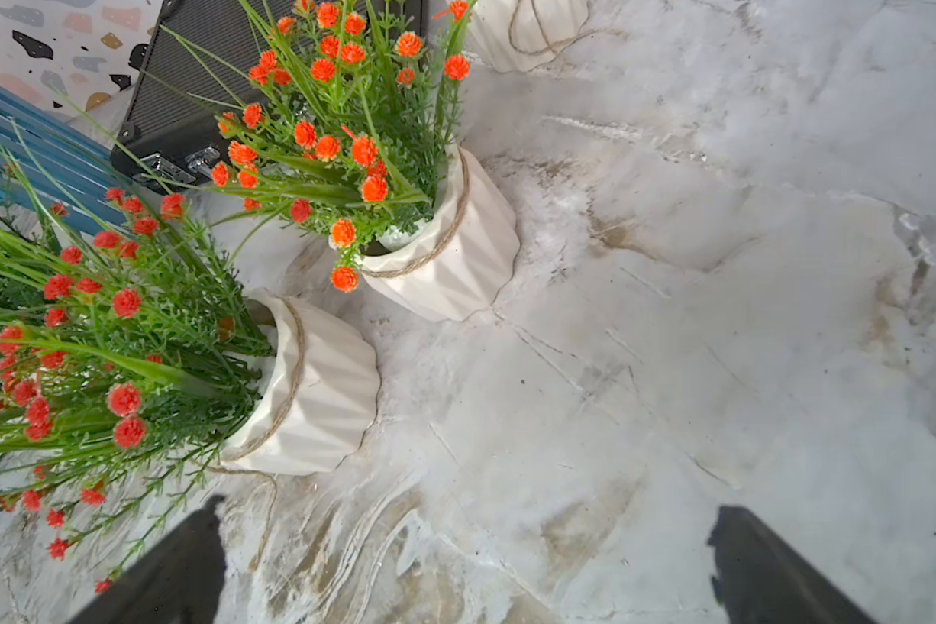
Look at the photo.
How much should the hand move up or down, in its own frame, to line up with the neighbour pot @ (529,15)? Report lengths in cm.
You'd move 6.3 cm up.
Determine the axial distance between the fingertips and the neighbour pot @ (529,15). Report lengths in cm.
The neighbour pot @ (529,15): 29.2 cm.
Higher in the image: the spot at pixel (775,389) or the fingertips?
The spot at pixel (775,389) is higher in the image.
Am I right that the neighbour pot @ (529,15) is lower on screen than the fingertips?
No.
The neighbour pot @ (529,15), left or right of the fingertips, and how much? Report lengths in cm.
Around 3.5 cm to the right.
